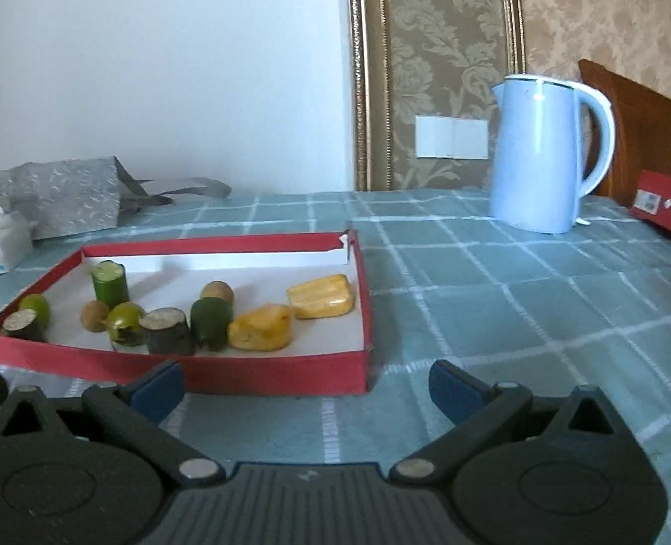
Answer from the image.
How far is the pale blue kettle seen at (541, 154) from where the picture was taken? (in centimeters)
about 46.5 centimeters
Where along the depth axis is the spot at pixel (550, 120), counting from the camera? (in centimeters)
about 44.3 centimeters
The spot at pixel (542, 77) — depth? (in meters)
about 0.423 meters
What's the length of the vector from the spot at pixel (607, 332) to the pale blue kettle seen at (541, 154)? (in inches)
about 12.2 inches
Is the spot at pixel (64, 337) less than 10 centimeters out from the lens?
no
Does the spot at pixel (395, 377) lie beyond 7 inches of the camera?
yes
